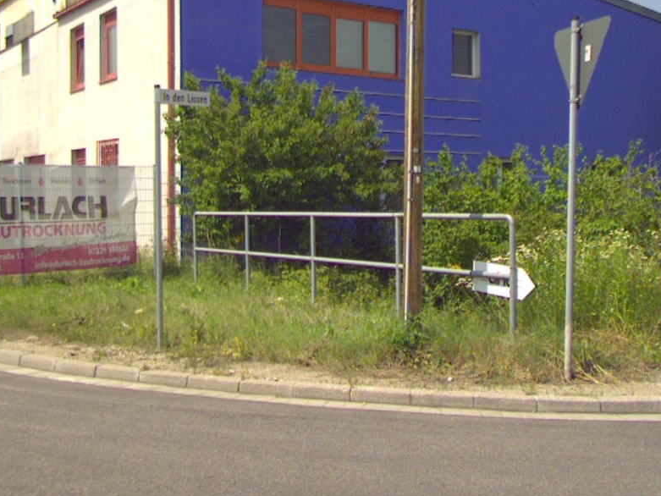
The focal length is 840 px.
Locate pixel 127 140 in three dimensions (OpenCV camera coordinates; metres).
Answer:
(-4.75, -2.40, 19.17)

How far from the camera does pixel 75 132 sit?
21.9m

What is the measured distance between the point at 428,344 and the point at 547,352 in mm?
1076

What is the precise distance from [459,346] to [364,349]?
892mm

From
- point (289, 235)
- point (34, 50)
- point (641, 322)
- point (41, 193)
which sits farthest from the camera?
point (34, 50)

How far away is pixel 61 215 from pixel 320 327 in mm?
6900

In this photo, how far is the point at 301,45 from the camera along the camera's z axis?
18895 mm

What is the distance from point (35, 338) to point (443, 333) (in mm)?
4454

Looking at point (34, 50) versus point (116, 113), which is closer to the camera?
point (116, 113)

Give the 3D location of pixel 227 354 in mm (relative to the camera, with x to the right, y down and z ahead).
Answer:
(-1031, 1003, 8235)

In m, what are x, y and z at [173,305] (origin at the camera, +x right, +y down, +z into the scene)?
(-2.01, 0.71, 10.52)

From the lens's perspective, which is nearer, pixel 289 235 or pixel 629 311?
pixel 629 311

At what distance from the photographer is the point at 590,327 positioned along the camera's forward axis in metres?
9.37

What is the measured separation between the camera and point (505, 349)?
796cm

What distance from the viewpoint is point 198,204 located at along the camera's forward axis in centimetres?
1521

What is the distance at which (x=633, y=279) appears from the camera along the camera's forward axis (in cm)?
966

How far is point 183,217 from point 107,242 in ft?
9.41

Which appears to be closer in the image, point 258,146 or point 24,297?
point 24,297

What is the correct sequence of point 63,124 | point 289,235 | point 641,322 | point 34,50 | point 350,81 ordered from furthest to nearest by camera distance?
point 34,50 → point 63,124 → point 350,81 → point 289,235 → point 641,322

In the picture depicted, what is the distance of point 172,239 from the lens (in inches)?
679

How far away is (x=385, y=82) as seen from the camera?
20264 mm

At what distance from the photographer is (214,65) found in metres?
17.2

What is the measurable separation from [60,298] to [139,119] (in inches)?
336
